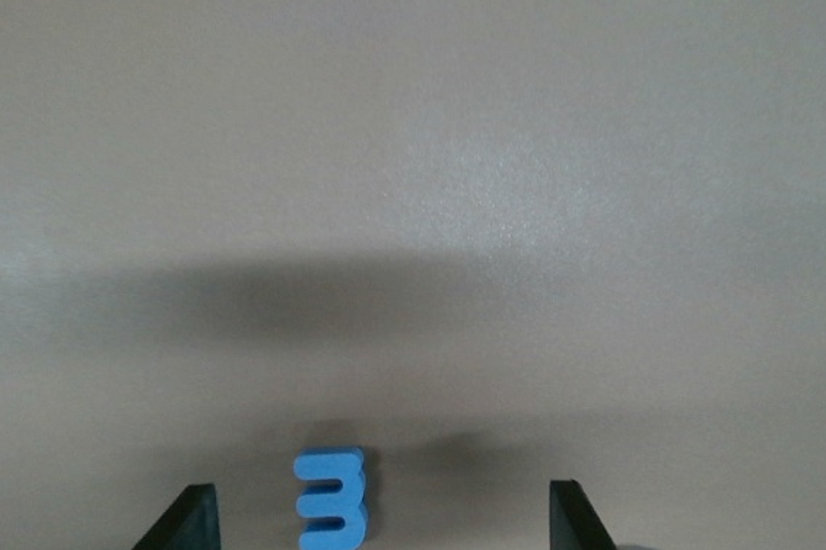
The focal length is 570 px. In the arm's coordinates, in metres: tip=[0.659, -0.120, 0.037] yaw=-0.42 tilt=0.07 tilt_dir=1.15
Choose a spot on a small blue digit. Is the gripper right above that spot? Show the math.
Small blue digit: pixel (333, 506)
Where the gripper would land: (391, 446)
Offset right in the image ≈ -0.021 m
Offset up in the image ≈ -0.019 m
Image right, in the arm's axes = (cos(yaw), sin(yaw)) = (cos(-0.42), sin(-0.42)) = (0.913, -0.408)
Image up, in the arm's axes = (-sin(yaw), cos(yaw)) = (0.408, 0.913)
Move = offset right × image right + offset up × image up = -0.021 × (0.913, -0.408) + (-0.019) × (0.408, 0.913) = (-0.027, -0.009) m
New position = tip + move = (0.659, -0.120) + (-0.027, -0.009) = (0.632, -0.129) m
Distance to move = √((-0.027)² + (-0.009)²) = 0.028 m
Lined up (within 0.02 m)? 0.028 ≥ 0.02, so no
